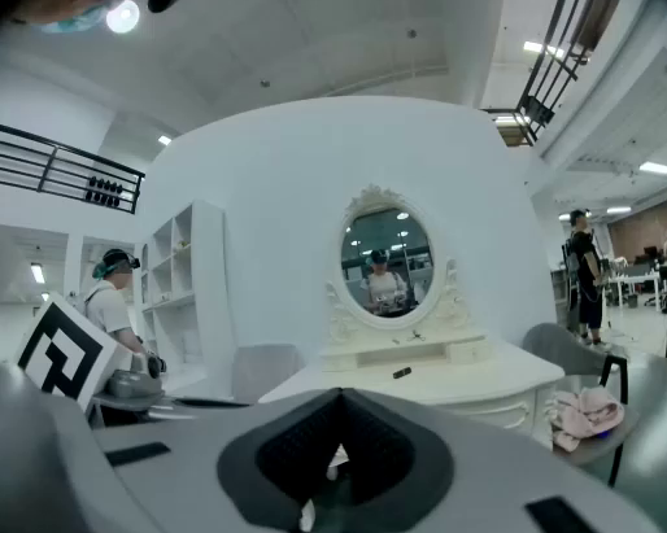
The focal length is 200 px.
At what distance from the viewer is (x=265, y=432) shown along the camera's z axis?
5.7cm

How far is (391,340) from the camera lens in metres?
0.812

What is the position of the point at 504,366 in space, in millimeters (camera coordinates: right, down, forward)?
(556, 312, 453)

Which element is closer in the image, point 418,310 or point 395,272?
point 418,310

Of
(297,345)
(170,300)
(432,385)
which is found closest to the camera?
(432,385)

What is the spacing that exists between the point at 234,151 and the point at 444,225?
66.52 inches

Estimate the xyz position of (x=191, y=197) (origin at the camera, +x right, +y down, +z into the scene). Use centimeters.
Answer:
(-133.1, -67.2, 160.9)

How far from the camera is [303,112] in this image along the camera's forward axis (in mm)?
1263

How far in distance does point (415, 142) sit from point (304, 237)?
0.824 m

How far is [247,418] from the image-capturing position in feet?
0.216

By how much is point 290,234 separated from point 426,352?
0.948 meters

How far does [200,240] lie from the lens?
3.887 ft

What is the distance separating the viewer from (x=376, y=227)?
3.199 feet

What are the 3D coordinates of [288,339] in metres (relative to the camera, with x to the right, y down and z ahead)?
(-0.261, 0.412, 1.057)

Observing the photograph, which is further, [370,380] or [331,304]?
[331,304]

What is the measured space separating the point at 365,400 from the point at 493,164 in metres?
1.254

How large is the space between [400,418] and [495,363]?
0.720 m

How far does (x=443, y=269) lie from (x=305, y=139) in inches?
45.76

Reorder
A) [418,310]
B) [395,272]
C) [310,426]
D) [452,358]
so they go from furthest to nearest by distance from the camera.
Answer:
[395,272], [418,310], [452,358], [310,426]

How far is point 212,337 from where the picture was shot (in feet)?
3.530

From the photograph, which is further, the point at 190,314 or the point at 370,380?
the point at 190,314

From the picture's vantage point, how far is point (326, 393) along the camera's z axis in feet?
0.322

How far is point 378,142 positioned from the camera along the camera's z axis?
102.4 centimetres
